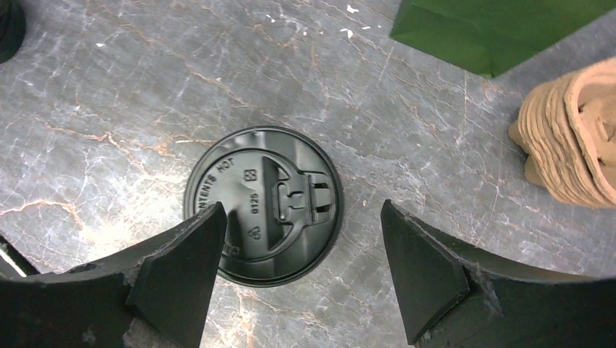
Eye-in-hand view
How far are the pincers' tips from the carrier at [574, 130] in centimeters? 20 cm away.
